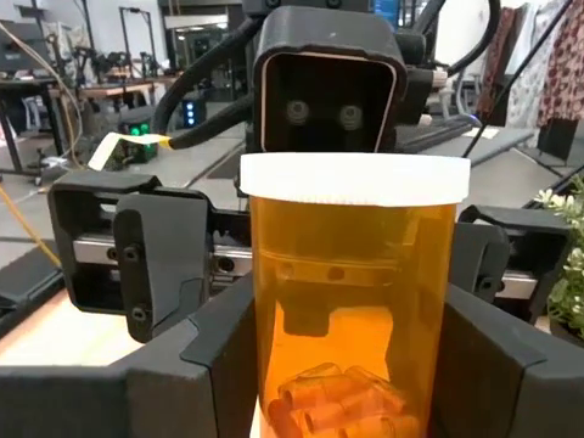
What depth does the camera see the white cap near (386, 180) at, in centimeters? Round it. I'd say 7 centimeters.
